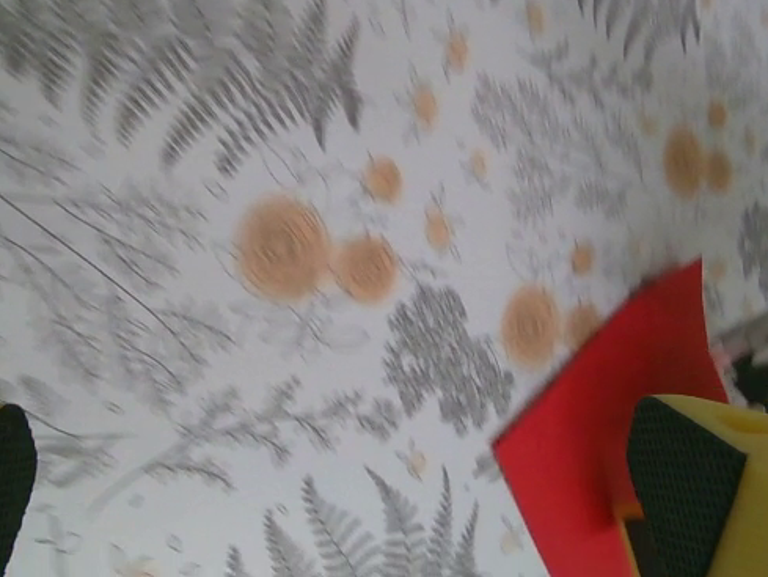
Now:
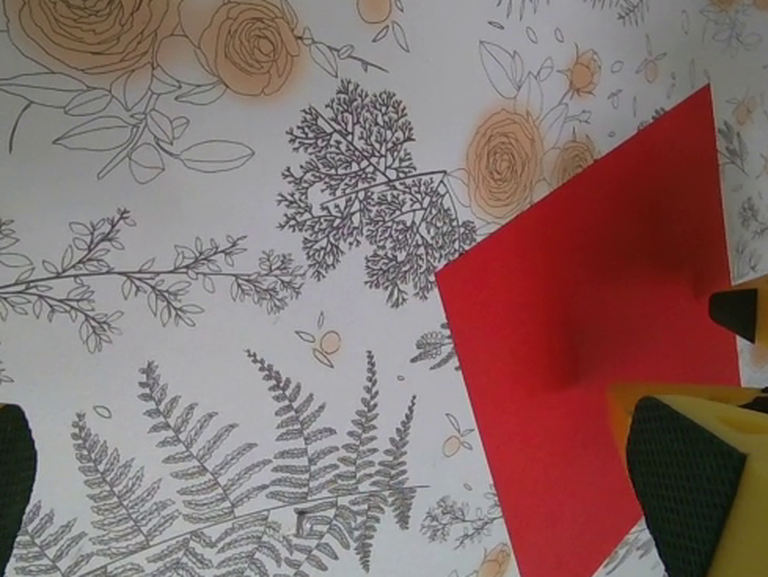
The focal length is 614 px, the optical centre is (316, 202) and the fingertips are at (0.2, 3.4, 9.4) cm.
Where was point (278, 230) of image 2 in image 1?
[384, 385]
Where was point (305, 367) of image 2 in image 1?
[402, 479]
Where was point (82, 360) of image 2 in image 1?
[271, 474]
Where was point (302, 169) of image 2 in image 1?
[397, 343]
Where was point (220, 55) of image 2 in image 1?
[348, 277]
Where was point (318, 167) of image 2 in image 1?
[406, 341]
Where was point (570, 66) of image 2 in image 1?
[572, 254]
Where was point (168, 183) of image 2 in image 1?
[319, 358]
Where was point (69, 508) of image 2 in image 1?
[259, 574]
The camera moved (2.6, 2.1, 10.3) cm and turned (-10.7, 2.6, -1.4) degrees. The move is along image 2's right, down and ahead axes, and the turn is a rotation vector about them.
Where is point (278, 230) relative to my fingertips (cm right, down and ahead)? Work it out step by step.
In image 1: (384, 385)
Lens distortion: small
Corrected for the turn = (384, 385) rotated by (10.7, -2.6, 1.4) degrees = (351, 266)
Disparity in x = 351 - 278 = 73 px
Pixels from centre = 351 - 316 = 35 px
Depth = (focal length * move right - pixels from centre * move ahead) / disparity = (614 * 2.6 - 35 * 10.3) / 73 = (1596.4 - 360.5) / 73 = 1235.9 / 73 = 16.9 cm
Right of the camera = (x - centre x) * depth / focal length = (278 - 316) * 16.9 / 614 = -1.0 cm
Down from the camera = (y - centre y) * depth / focal length = (230 - 202) * 16.9 / 614 = 0.8 cm
From the fingertips = (right, down, depth) - fingertips = (-1.0, 0.8, 16.9) - (0.2, 3.4, 9.4) = (-1.2, -2.6, 7.5) cm
Between the fingers? no
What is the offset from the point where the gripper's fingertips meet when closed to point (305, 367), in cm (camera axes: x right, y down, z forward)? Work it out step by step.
In image 1: (402, 479)
Lens distortion: small
Corrected for the turn = (402, 479) rotated by (10.7, -2.6, 1.4) degrees = (364, 351)
Disparity in x = 364 - 305 = 59 px
Pixels from centre = 364 - 316 = 48 px
Depth = (focal length * move right - pixels from centre * move ahead) / disparity = (614 * 2.6 - 48 * 10.3) / 59 = (1596.4 - 494.4) / 59 = 1102 / 59 = 18.7 cm
Right of the camera = (x - centre x) * depth / focal length = (305 - 316) * 18.7 / 614 = -0.3 cm
Down from the camera = (y - centre y) * depth / focal length = (367 - 202) * 18.7 / 614 = 5.0 cm
From the fingertips = (right, down, depth) - fingertips = (-0.3, 5.0, 18.7) - (0.2, 3.4, 9.4) = (-0.5, 1.6, 9.3) cm
Between the fingers? no
